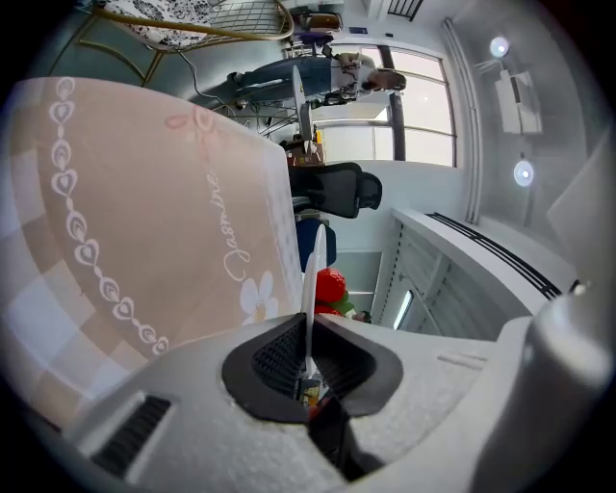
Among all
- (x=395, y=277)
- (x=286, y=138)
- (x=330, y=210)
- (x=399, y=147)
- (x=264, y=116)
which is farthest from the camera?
(x=395, y=277)

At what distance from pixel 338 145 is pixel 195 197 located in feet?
13.88

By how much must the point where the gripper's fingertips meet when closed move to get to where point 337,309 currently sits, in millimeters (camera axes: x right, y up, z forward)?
(18, -6, 13)

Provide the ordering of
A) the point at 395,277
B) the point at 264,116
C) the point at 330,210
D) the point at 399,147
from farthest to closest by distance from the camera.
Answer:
the point at 395,277
the point at 399,147
the point at 264,116
the point at 330,210

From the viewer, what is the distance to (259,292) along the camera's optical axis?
0.29 meters

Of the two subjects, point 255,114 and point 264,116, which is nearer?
point 255,114

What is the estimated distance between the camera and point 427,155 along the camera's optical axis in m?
2.96

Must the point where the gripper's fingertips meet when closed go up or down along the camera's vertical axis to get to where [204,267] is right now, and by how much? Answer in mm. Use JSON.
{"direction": "up", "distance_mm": 25}

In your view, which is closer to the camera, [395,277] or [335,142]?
[335,142]

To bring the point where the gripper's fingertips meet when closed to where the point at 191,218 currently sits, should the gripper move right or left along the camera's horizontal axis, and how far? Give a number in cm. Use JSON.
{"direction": "left", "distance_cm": 14.1}

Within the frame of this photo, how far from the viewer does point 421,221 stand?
2325mm

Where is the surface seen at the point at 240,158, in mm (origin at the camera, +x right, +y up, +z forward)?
(-120, 151, 219)

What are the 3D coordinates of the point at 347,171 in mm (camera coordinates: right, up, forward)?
(242, 444, 821)

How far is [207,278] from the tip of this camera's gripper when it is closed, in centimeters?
14.4

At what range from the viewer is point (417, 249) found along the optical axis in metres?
2.89

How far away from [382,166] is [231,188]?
13.025 feet

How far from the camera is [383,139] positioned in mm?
3110

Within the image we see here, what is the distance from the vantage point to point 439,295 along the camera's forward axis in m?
1.99

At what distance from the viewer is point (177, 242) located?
12.0 centimetres

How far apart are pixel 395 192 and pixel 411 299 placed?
2604 millimetres

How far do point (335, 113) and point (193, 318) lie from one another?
3699 mm

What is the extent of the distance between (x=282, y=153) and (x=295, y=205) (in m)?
0.70

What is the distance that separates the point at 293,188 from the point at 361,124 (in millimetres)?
3604

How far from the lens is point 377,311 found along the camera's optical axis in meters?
5.00

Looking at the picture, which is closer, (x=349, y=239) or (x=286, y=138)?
(x=286, y=138)

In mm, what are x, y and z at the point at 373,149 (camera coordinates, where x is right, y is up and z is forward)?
(1742, 2520, 3279)

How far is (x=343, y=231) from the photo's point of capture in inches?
156.77
